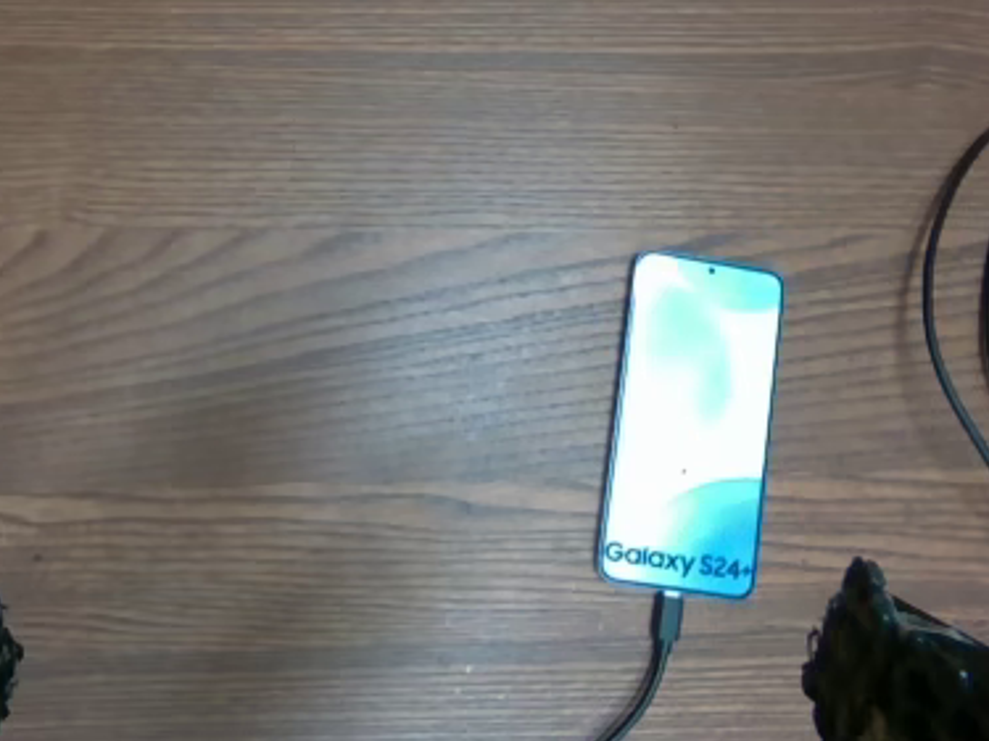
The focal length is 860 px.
1. From the jaws, how far left or right is the phone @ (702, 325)?
a) 133 mm to the left b) 133 mm to the right
b) 133 mm to the right
2. Robot self-check: advance 400 mm in gripper direction; still short of the phone?
a) No b) Yes
a) No
